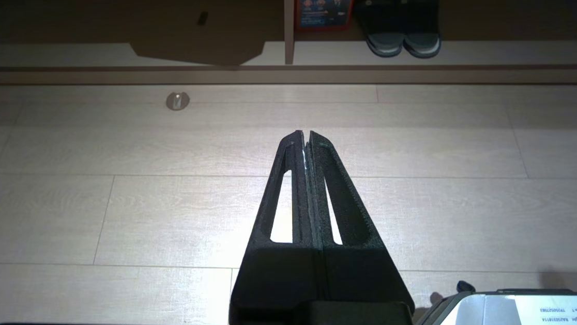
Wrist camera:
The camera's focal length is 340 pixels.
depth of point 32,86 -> Approx. 0.831 m
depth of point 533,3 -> Approx. 0.852 m
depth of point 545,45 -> Approx. 0.800 m
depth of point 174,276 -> Approx. 0.650 m
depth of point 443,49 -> Approx. 0.794 m
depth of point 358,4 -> Approx. 0.809 m
